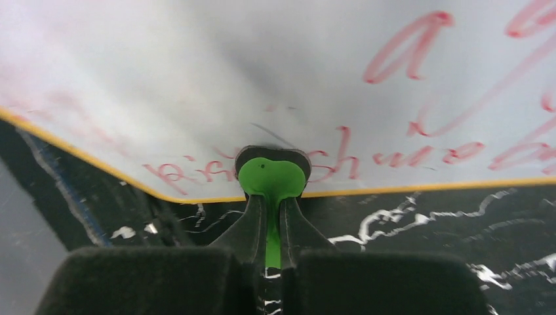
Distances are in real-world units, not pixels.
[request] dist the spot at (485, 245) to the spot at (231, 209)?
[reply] 17.3 centimetres
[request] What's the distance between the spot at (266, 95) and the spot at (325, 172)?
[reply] 5.6 centimetres
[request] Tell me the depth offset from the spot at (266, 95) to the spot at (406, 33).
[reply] -2.3 centimetres
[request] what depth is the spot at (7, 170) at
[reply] 27.5 centimetres
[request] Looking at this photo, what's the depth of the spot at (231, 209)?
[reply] 22.0 centimetres
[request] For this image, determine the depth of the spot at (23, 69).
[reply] 10.5 centimetres
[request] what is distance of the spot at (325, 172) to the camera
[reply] 14.3 centimetres
